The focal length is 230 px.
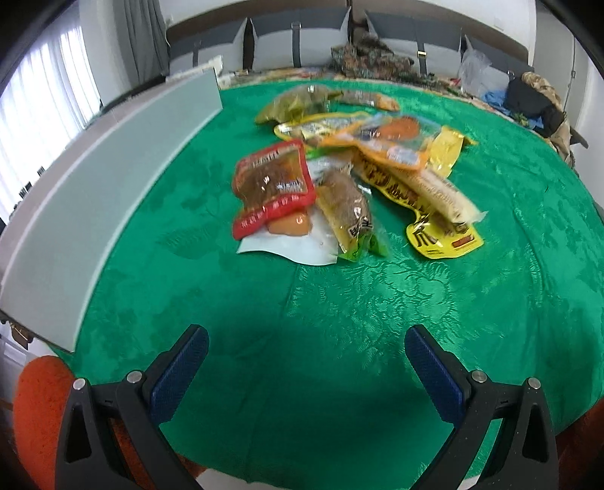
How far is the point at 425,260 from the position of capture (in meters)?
0.156

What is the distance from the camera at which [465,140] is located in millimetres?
230

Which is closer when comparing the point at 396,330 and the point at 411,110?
the point at 396,330

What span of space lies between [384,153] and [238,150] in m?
0.180

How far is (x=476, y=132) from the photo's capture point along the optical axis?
30.1 cm

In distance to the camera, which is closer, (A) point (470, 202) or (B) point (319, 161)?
(A) point (470, 202)

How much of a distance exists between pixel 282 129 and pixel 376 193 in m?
0.137

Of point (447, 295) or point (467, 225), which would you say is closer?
point (447, 295)

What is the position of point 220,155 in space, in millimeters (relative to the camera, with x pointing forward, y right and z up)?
(264, -109, 133)

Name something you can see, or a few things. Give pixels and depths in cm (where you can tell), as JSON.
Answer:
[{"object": "long yellow packet", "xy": [426, 203], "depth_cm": 16.3}, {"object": "green tablecloth", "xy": [339, 301], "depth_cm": 14.5}, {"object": "red packet", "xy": [273, 185], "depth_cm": 17.6}, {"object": "long pale grey box", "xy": [94, 196]}, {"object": "green-edged packet", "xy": [348, 215], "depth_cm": 16.1}]

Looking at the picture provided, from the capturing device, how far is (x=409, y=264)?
0.156 m

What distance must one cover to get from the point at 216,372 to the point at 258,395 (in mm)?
30

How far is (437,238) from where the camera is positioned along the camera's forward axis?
163 millimetres

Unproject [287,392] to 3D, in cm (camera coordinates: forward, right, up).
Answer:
(11.4, -1.0, -7.5)

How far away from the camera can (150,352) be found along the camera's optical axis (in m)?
0.128

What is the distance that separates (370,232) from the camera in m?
0.158

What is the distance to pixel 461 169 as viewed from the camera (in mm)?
225

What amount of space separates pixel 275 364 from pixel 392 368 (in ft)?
0.224
